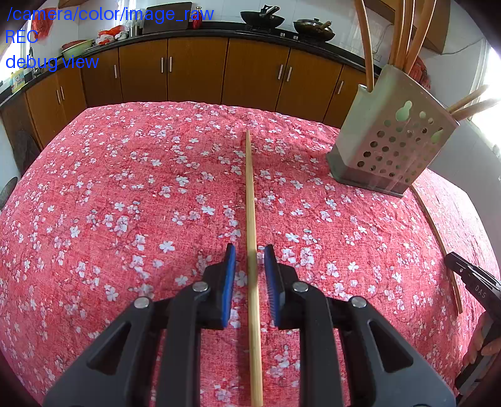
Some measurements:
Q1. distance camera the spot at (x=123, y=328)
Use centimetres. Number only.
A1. 4.9

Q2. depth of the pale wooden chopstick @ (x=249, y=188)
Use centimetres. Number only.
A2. 16.9

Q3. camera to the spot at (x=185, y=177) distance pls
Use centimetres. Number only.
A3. 17.0

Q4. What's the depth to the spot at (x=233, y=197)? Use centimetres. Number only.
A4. 16.2

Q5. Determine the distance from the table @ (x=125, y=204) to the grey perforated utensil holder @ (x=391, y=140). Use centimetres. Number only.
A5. 26.1

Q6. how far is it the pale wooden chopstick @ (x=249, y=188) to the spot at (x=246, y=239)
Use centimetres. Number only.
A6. 5.0

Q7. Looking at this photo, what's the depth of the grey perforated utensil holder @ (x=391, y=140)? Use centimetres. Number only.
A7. 15.1

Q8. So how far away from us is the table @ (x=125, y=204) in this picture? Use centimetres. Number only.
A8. 13.9

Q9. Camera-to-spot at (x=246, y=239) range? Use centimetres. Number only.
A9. 13.8

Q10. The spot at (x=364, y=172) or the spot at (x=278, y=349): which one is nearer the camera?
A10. spot at (x=278, y=349)

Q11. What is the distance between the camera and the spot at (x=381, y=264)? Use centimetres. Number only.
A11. 14.2

